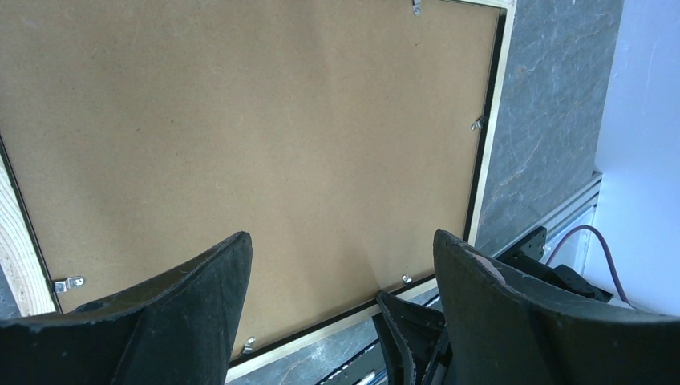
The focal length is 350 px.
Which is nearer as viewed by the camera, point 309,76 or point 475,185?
point 309,76

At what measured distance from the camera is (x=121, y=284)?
0.805ft

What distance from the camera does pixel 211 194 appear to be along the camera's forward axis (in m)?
0.261

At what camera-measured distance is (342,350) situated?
0.409 meters

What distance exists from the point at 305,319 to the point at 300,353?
0.144ft

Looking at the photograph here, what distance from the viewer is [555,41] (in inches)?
17.65

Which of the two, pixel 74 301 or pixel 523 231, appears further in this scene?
pixel 523 231

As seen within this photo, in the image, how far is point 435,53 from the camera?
1.110 feet

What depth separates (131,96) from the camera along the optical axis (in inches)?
8.41

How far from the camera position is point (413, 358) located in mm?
317

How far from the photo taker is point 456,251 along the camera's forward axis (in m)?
0.117

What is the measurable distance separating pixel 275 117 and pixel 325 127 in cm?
4.6

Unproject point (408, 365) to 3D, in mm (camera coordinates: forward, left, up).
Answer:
(315, -58, -157)

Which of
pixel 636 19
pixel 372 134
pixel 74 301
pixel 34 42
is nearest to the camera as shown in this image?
pixel 34 42

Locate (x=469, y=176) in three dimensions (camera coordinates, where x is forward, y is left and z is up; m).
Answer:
(0.434, -0.156, 0.021)

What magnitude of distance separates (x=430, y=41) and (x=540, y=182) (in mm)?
345

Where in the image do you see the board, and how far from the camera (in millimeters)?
[241,120], 256 millimeters

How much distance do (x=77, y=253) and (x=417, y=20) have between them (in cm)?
32.4
